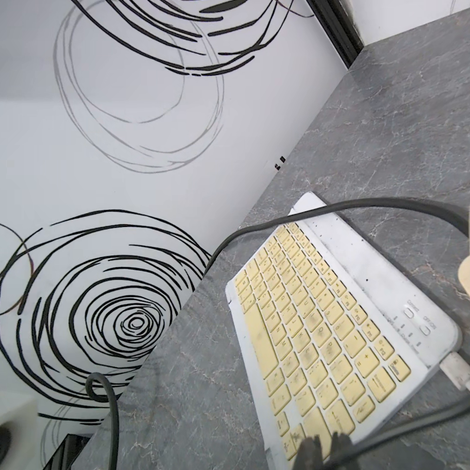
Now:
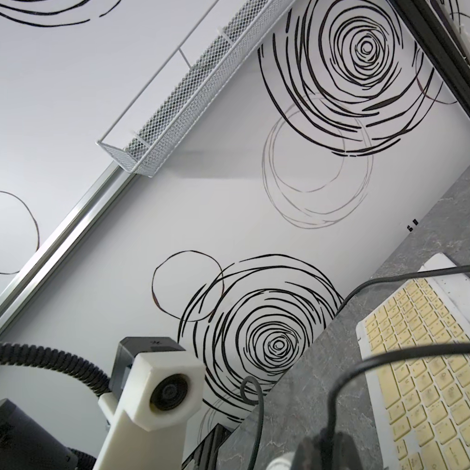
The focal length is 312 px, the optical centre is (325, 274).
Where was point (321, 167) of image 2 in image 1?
[153, 88]
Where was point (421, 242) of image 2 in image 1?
[289, 181]
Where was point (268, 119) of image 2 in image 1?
[51, 8]
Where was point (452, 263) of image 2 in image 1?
[321, 202]
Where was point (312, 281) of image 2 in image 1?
[167, 239]
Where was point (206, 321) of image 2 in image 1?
[14, 314]
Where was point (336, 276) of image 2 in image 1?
[198, 229]
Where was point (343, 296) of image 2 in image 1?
[210, 253]
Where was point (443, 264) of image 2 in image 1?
[313, 204]
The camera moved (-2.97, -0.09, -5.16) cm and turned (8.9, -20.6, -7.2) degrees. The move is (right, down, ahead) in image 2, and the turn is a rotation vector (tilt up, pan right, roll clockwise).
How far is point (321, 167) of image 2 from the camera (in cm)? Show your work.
In image 1: (153, 88)
Lens distortion: small, but non-square pixels can throw off triangulation
Estimated depth ≈ 54.5 cm
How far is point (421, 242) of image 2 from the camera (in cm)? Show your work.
In image 1: (289, 181)
Lens distortion: small, but non-square pixels can throw off triangulation
Estimated depth ≈ 47.0 cm
